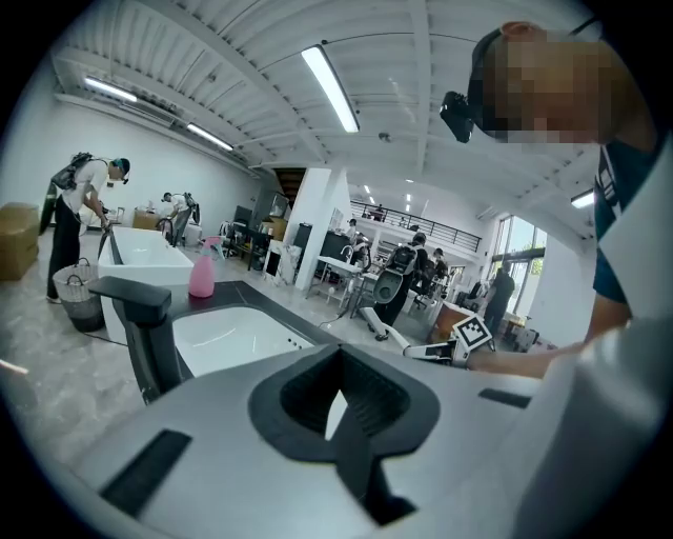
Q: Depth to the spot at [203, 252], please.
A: It's about 38 cm away.
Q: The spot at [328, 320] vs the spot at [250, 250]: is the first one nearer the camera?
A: Yep.
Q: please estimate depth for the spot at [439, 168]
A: I'd estimate 210 cm.
